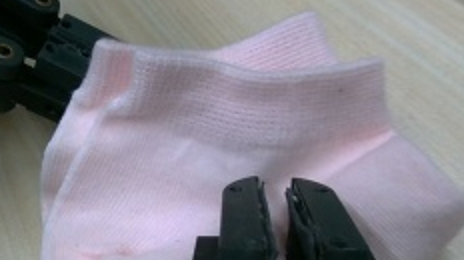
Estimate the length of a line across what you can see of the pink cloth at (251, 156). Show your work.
Physical size ~ 8.1 cm
Edge pixels: (42, 204), (391, 125)
Size in pixels = sqrt((391 - 42)**2 + (204 - 125)**2) = 358 px
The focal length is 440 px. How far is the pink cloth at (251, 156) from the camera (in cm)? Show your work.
Depth = focal length * physical size / size in pixels = 440 * 8.1 / 358 = 10.0 cm
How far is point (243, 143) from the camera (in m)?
0.09
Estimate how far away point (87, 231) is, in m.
0.10
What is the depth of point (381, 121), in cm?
9.3
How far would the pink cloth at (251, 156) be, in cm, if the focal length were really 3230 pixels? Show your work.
Depth = focal length * physical size / size in pixels = 3230 * 8.1 / 358 = 73.1 cm
